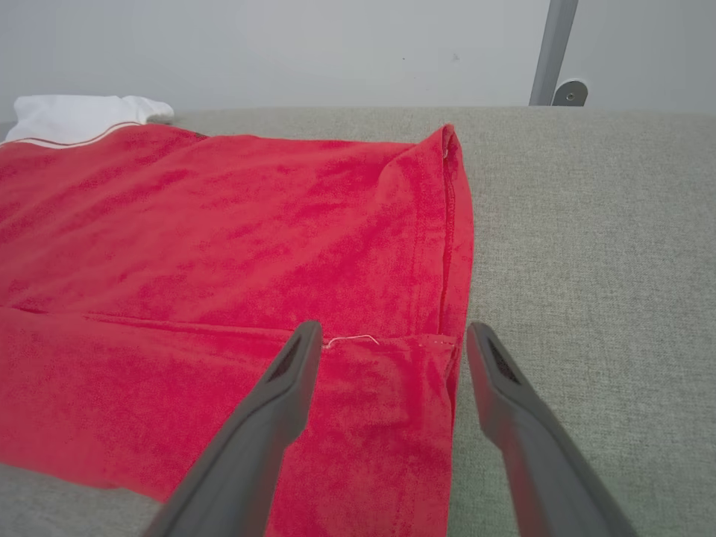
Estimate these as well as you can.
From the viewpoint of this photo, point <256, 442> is 69 millimetres away.
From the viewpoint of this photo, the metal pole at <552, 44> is 442 millimetres away.
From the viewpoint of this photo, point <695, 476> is 126 millimetres away.
